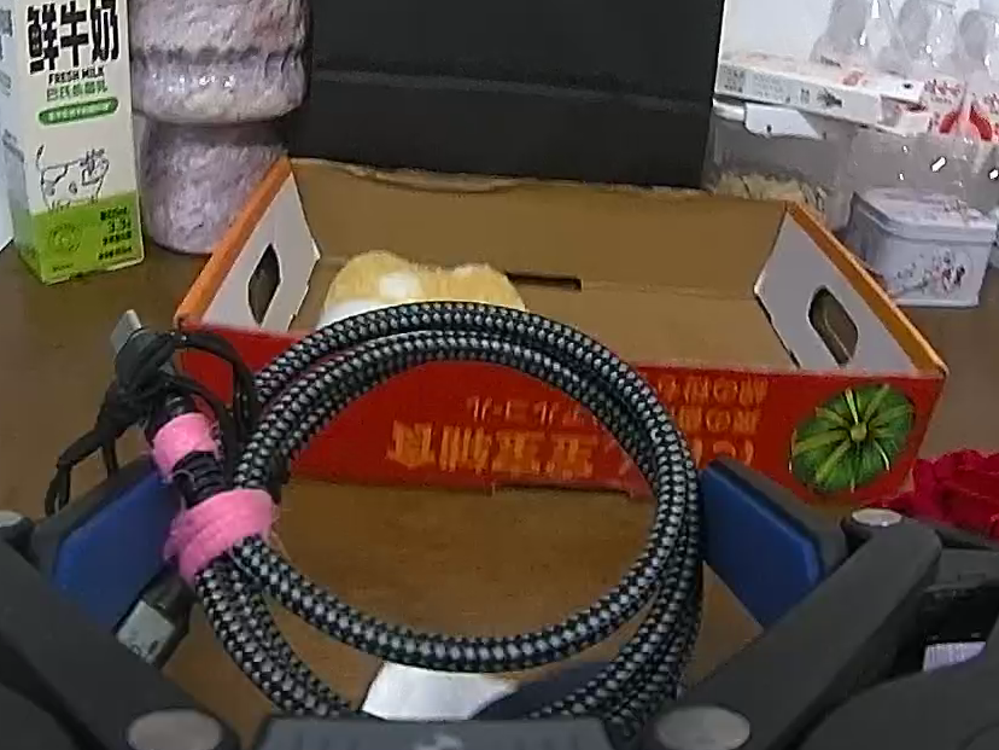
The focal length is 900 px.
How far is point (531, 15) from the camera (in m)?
0.534
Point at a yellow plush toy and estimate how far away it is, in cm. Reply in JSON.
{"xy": [374, 280], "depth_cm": 43.1}
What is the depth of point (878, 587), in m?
0.079
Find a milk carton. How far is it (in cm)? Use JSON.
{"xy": [59, 24], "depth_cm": 47.8}
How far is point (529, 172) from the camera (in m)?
0.566
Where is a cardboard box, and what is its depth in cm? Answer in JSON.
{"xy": [851, 401], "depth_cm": 34.7}
